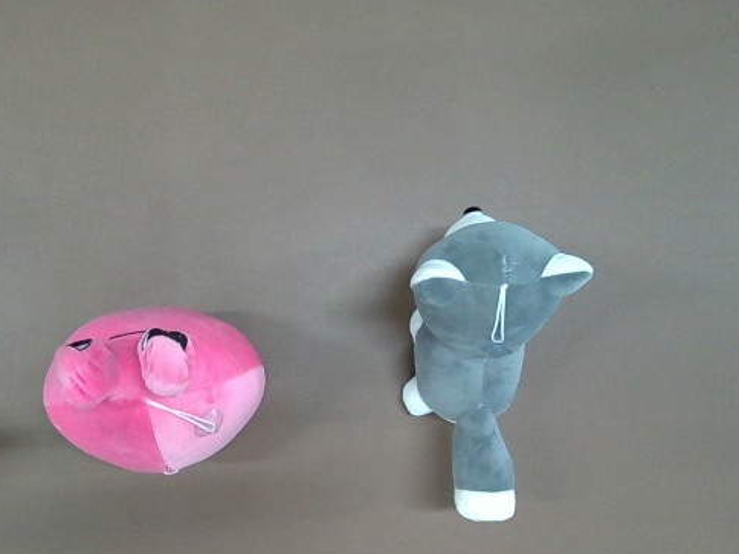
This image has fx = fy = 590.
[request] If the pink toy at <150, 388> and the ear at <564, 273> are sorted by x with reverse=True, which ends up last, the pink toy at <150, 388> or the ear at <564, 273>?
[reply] the pink toy
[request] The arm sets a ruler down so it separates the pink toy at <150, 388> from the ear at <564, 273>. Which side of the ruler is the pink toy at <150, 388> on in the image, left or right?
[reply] left
